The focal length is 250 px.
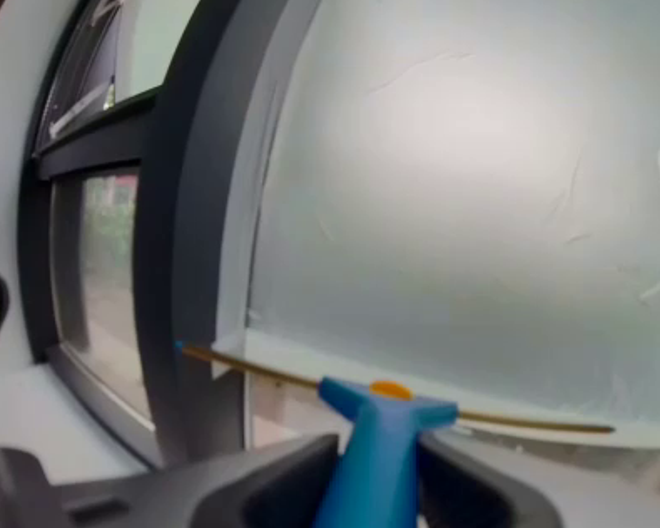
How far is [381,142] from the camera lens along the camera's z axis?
270 mm

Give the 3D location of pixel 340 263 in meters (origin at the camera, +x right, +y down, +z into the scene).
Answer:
(0.011, -0.001, 0.292)

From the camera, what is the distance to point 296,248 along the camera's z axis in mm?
312

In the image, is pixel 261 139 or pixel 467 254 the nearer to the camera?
pixel 467 254

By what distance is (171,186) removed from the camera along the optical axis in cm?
22.4

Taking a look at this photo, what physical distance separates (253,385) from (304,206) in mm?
277

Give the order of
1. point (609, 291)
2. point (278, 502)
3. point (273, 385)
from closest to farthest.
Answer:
1. point (278, 502)
2. point (609, 291)
3. point (273, 385)

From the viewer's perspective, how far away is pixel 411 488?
6.6 cm

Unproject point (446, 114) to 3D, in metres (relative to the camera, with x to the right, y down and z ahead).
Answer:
(0.119, -0.168, 0.243)

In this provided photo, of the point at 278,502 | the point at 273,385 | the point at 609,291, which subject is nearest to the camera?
the point at 278,502

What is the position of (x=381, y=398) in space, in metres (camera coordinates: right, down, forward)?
(0.025, 0.069, 0.115)

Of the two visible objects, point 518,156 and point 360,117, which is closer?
point 518,156

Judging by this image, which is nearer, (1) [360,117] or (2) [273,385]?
(1) [360,117]

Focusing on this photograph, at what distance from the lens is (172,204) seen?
0.734 feet

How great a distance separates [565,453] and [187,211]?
21.47 inches

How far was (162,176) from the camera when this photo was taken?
22.8cm

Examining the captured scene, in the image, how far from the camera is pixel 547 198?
207 mm

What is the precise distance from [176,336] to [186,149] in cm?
17.8

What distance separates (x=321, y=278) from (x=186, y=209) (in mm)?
160

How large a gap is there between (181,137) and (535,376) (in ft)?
1.460

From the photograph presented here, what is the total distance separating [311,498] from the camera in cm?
7.3

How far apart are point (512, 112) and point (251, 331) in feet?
1.371

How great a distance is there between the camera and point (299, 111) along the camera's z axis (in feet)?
1.003
